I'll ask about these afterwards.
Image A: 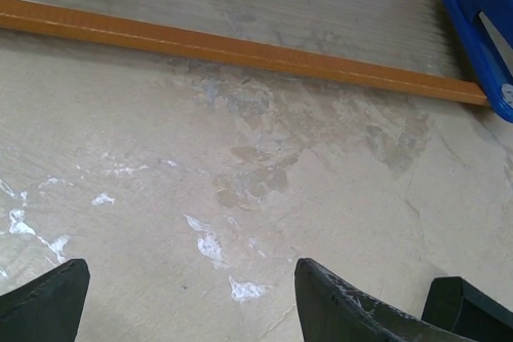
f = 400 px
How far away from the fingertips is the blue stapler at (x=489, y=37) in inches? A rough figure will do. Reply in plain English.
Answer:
roughly 15 inches
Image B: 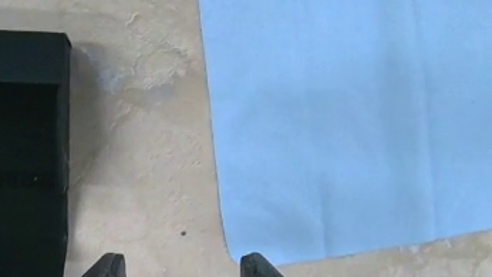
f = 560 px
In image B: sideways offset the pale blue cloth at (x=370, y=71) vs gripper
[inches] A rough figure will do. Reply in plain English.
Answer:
About 3 inches right.
